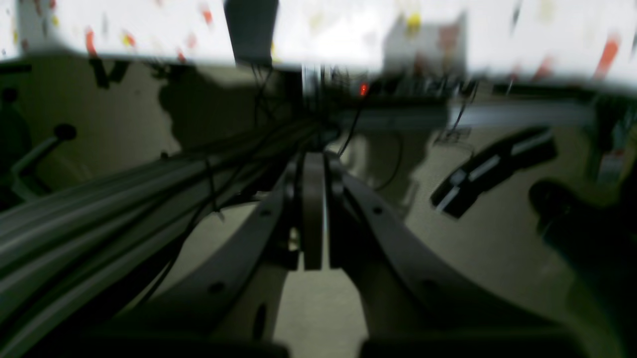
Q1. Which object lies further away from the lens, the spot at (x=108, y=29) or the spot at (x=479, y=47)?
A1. The spot at (x=108, y=29).

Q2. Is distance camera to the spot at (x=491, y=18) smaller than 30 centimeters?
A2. Yes.

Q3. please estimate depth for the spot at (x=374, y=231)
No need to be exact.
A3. About 7 centimeters.

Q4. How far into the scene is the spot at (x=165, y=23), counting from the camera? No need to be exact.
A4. About 19 centimeters.

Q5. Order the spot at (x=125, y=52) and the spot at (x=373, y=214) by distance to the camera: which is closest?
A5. The spot at (x=373, y=214).

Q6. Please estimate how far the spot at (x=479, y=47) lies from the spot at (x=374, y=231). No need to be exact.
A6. About 14 centimeters.

